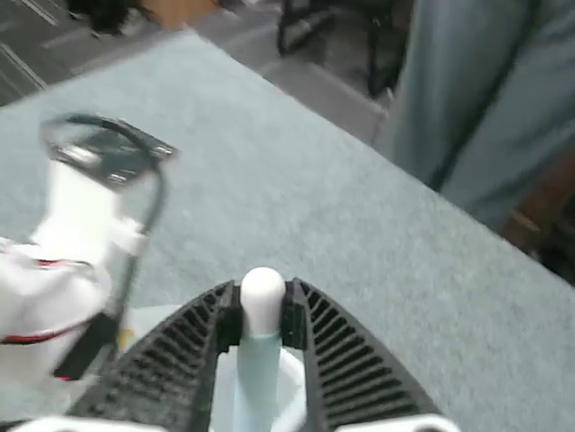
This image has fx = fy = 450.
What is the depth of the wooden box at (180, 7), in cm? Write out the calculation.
Actual span ≈ 30.0 cm
Opposite edges: (145, 7), (215, 7)
Apparent span = 215 - 145 = 70 px
Depth = focal length · actual span / apparent span = 450 · 30.0 / 70 = 192.9 cm
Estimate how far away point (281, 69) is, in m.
1.773
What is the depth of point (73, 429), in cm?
7.1
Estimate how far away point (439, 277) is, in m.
0.465
